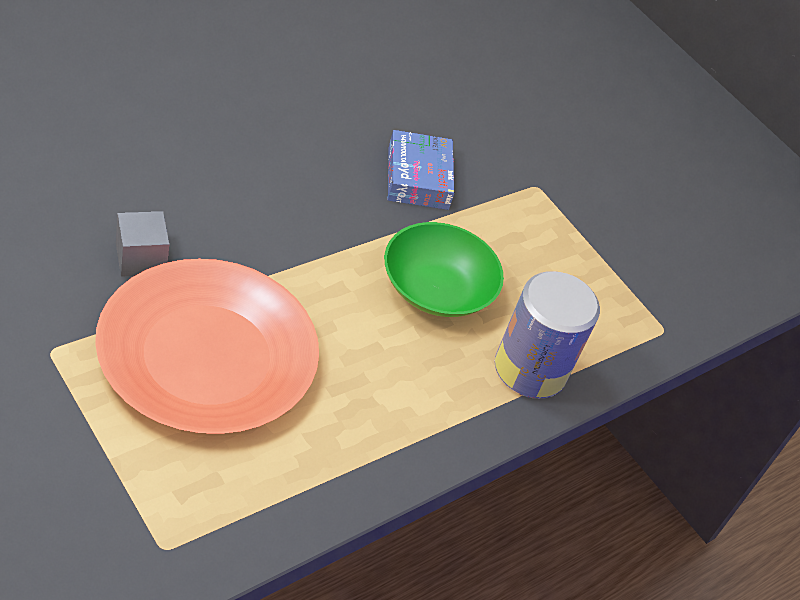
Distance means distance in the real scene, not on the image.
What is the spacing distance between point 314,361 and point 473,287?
8.25 inches

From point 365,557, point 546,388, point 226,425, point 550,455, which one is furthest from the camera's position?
point 550,455

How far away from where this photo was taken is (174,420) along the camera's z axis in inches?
44.46

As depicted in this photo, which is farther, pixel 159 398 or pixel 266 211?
pixel 266 211

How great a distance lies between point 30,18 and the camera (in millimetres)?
1463

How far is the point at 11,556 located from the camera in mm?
1037

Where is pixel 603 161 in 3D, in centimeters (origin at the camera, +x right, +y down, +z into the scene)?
(23.6, -16.1, 150.6)

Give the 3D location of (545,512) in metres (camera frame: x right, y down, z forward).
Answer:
(0.219, 0.320, 1.952)

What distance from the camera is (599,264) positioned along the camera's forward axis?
54.84 inches

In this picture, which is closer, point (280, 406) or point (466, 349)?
point (280, 406)

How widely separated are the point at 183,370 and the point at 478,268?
32.9 centimetres

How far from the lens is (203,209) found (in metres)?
1.326

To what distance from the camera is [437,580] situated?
183.9 cm

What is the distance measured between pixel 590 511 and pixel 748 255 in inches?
25.41

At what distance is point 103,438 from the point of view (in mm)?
1125

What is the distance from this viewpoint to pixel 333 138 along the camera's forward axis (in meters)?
1.437

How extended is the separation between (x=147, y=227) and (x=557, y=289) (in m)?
0.393
